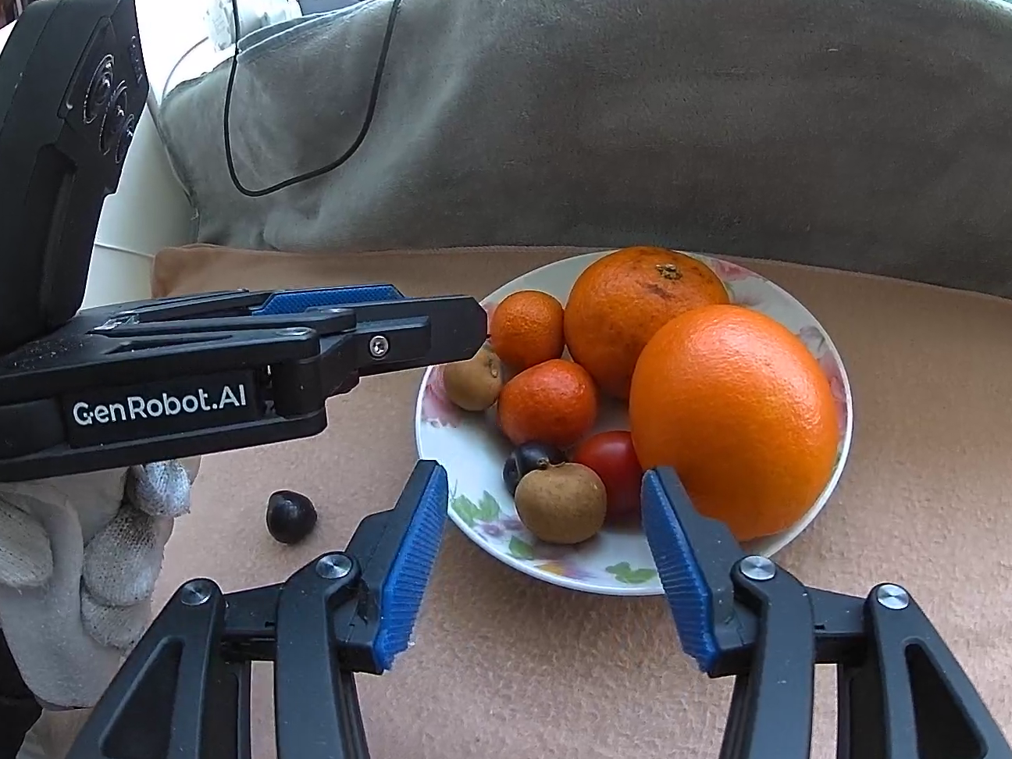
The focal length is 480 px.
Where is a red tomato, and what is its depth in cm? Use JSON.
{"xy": [608, 453], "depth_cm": 16.6}
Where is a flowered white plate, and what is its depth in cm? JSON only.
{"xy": [613, 562], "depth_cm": 14.2}
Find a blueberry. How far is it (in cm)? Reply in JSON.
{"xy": [292, 516], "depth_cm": 18.5}
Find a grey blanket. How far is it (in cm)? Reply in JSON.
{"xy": [803, 108], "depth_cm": 18.3}
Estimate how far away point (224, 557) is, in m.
0.185
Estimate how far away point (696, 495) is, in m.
0.125
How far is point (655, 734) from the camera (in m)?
0.113
